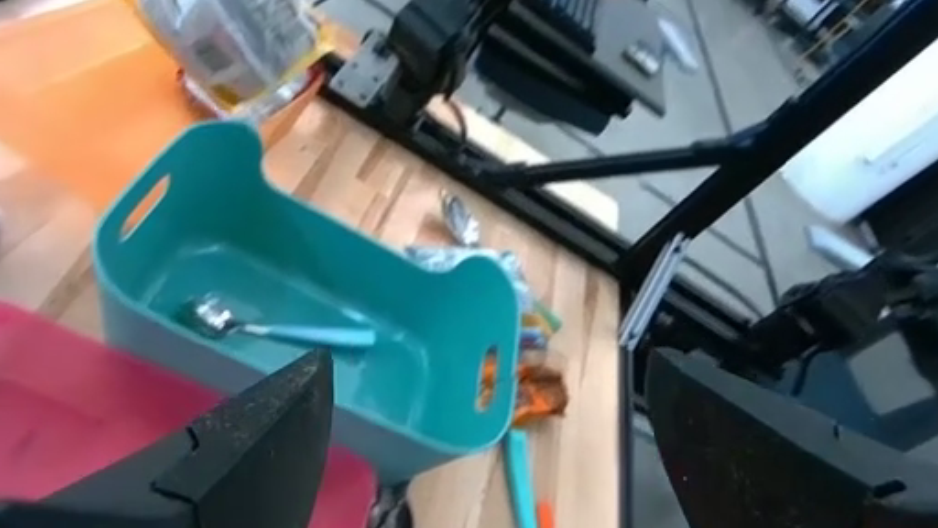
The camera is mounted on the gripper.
1. Would the horizontal pixel coordinate of the centre be larger than that of the pink bin seen at column 17, row 404?
Yes
2. If air were blown at the pink bin seen at column 17, row 404 from the outside inward toward the photo's middle, which way would the pink bin seen at column 17, row 404 be pushed, right or left?
Right
